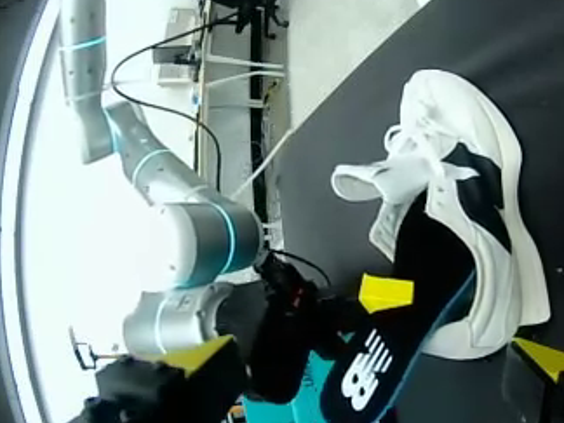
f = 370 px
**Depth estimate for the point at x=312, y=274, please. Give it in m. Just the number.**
0.74

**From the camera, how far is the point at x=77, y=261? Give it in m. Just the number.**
2.88

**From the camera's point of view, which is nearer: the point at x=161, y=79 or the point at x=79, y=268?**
point at x=79, y=268

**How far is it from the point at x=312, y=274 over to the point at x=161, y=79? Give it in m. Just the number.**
3.33

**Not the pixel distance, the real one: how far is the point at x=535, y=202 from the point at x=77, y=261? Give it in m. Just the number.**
3.36

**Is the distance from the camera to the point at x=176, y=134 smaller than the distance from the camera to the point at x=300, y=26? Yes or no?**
no

